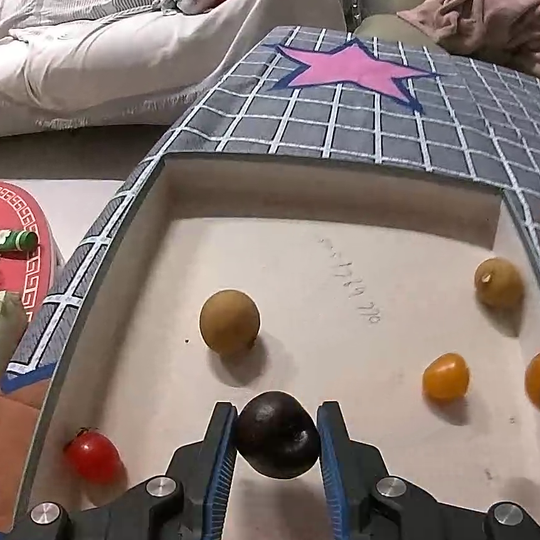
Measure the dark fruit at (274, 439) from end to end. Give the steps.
Actual size ≈ 2.3 cm
Endpoints: (249, 463), (305, 410)
Size in pixels = sqrt((305 - 249)^2 + (463 - 410)^2) = 77 px
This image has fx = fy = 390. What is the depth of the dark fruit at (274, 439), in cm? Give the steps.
Distance = focal length * actual size / size in pixels = 390 * 2.3 / 77 = 11.6 cm
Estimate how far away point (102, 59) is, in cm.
84.9
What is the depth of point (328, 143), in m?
0.278
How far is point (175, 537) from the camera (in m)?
0.068
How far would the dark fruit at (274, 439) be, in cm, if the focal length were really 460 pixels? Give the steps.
Distance = focal length * actual size / size in pixels = 460 * 2.3 / 77 = 13.7 cm
